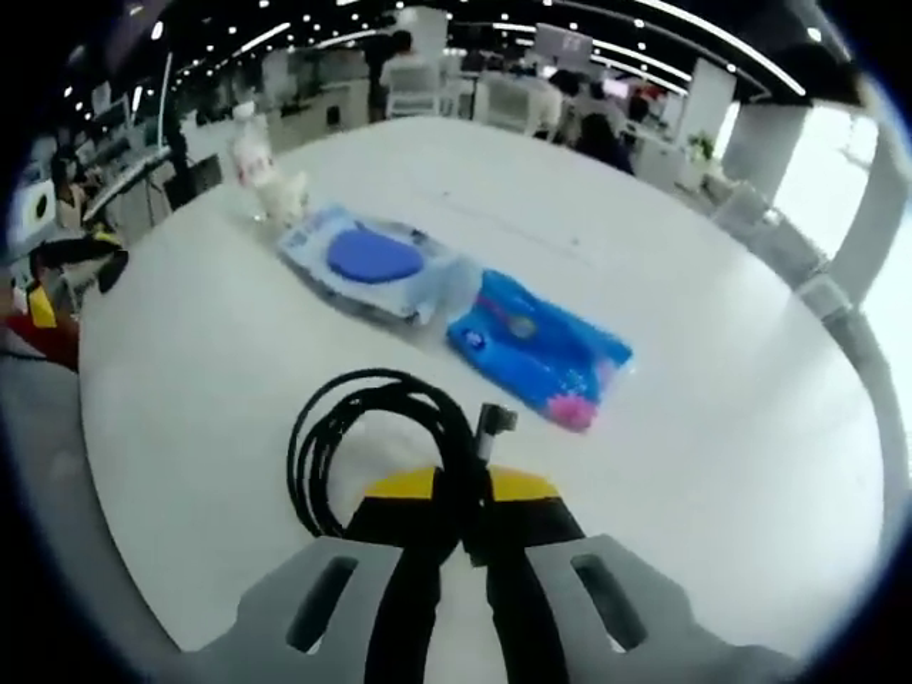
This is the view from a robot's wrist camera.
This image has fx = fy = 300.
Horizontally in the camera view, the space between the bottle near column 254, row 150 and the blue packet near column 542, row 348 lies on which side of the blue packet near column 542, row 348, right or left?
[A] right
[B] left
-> B
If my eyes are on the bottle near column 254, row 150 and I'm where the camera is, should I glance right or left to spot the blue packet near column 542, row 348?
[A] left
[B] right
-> B
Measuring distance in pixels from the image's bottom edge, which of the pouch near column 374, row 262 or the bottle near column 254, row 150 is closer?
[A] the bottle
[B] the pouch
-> B
